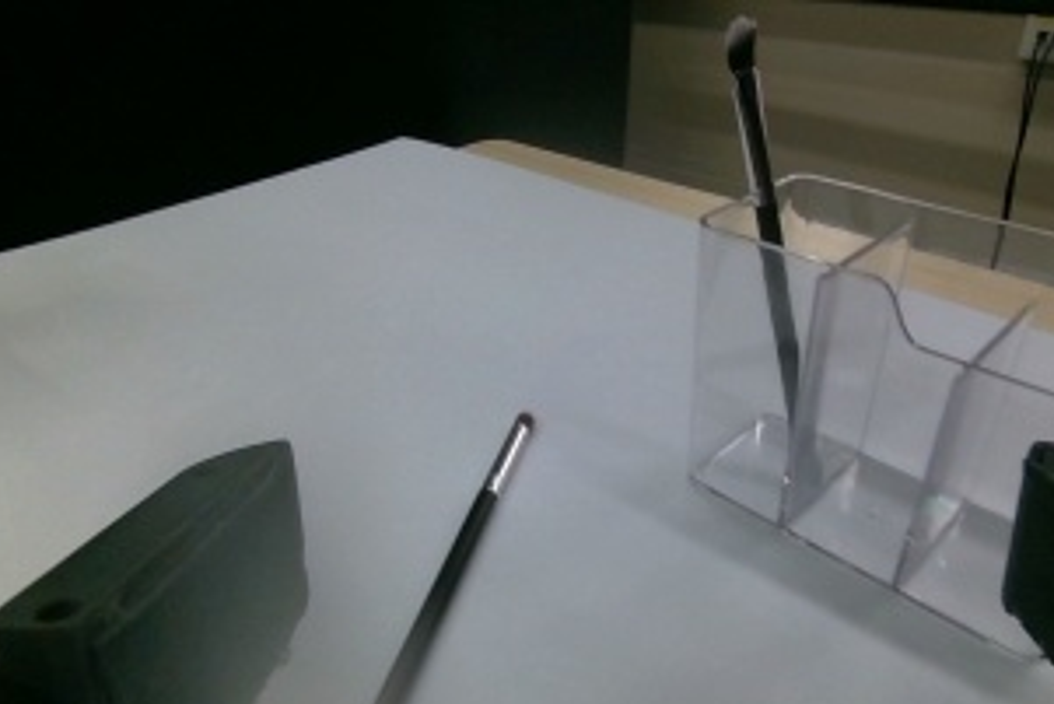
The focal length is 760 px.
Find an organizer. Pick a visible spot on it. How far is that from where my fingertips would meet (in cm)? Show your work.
Where the fingertips would meet: at (647, 463), depth ≈ 11.2 cm
Organizer: at (884, 464), depth ≈ 21.9 cm
Ahead = object depth - fingertip depth = 21.9 - 11.2 = 10.7 cm
Right of the fingertips ≈ 7.7 cm
Down from the fingertips ≈ 0.7 cm
Distance = sqrt(ahead^2 + right^2 + down^2) = sqrt(10.7^2 + 7.7^2 + 0.7^2) = 13.2 cm
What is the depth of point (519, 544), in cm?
26.0
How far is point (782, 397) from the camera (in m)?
0.234
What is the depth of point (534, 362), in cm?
35.5
